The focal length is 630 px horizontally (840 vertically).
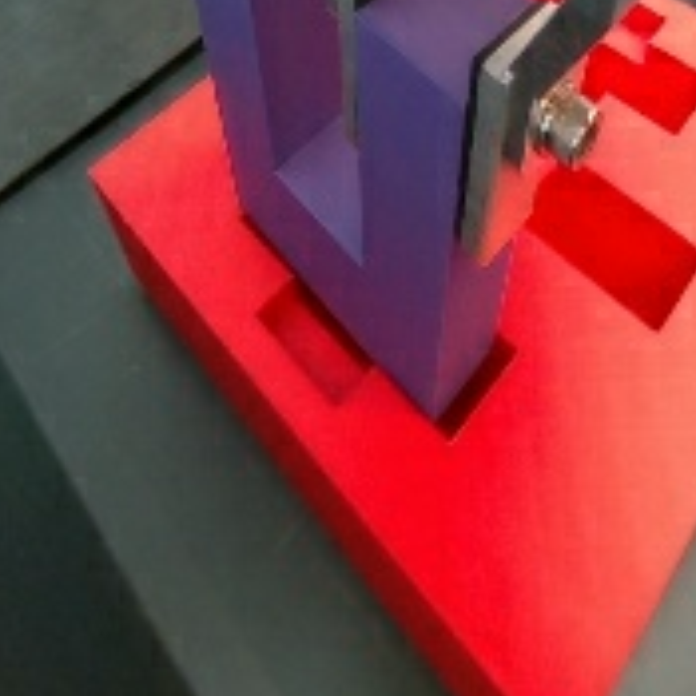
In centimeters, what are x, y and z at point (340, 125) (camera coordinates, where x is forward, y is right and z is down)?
(20.9, -0.3, -5.7)

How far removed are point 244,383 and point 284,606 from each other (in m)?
0.061

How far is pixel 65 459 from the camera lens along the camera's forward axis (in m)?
0.261

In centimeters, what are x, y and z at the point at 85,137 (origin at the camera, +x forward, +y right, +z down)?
(34.8, -14.5, -8.8)

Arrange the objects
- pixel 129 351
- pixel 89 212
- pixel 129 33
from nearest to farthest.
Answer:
pixel 129 351 → pixel 89 212 → pixel 129 33

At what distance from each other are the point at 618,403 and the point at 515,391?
0.102 ft

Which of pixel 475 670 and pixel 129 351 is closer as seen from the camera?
pixel 475 670

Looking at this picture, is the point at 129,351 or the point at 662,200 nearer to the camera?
the point at 662,200

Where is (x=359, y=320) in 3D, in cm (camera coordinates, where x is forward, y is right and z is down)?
(19.9, 0.4, -0.7)

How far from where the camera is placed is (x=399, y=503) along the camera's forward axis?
18.0 cm

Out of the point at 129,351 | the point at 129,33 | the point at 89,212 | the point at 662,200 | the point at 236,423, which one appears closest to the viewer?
the point at 662,200

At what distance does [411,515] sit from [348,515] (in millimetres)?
23

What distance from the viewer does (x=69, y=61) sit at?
1.112 ft

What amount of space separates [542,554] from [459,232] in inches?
2.91

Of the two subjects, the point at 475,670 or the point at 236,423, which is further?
the point at 236,423

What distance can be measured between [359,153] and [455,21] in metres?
0.037

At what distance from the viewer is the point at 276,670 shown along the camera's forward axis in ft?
0.710

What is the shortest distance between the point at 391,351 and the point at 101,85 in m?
0.242

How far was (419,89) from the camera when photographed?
0.123 meters

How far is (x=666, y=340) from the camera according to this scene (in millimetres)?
193

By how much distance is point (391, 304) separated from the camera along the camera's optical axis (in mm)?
178

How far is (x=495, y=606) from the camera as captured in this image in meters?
0.166

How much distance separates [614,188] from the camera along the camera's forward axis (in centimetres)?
22.3
